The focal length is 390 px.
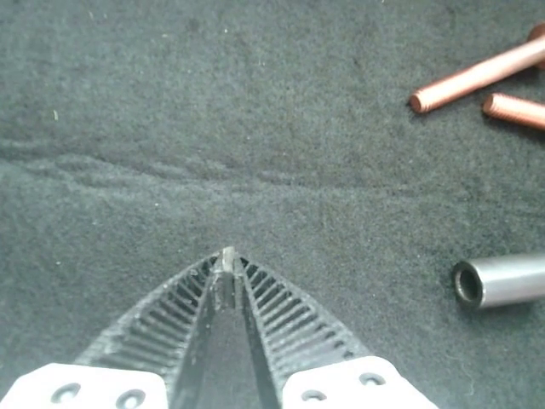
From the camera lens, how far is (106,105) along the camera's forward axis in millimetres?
158

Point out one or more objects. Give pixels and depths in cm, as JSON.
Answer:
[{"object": "black bench", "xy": [171, 128], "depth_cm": 15.8}, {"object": "bolts", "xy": [477, 77], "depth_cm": 17.4}]

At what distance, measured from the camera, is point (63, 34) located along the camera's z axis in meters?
0.165

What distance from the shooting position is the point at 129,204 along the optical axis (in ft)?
0.477

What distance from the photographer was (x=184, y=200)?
0.486ft

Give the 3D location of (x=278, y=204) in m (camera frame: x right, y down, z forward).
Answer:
(0.005, 0.002, 0.157)

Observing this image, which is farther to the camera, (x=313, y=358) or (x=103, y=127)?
(x=103, y=127)

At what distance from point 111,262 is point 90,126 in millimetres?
54

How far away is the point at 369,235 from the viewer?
0.515 feet

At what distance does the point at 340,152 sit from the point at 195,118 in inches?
2.48

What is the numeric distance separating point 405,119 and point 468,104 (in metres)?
0.032

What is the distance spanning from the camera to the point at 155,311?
0.322ft

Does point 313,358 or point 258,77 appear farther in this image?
point 258,77

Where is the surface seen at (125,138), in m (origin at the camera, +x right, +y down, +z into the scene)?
(-0.055, -0.024, 0.153)

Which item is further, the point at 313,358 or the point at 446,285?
the point at 446,285

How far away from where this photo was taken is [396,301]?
152 mm

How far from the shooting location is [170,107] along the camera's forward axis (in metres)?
0.162

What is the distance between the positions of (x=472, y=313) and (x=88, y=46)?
0.194 m
